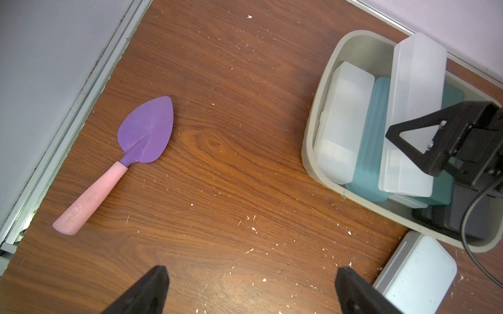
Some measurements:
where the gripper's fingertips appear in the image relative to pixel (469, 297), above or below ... above
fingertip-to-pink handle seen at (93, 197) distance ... 255 mm
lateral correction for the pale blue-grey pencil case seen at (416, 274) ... right
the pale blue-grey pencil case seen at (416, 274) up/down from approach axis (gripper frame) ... down: 186 mm
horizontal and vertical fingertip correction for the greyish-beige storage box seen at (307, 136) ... right: 81 mm; up: 9 mm
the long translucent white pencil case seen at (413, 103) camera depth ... 224 mm
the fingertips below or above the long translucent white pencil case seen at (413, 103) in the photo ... below
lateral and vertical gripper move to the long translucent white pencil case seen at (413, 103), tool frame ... right: 206 mm; up: 54 mm
